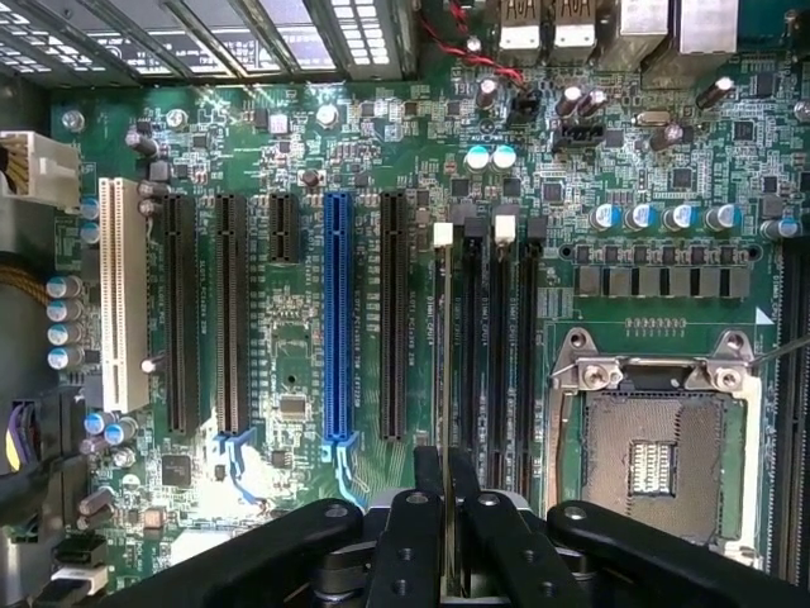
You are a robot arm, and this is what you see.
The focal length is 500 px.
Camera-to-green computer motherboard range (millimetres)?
approx. 176 mm

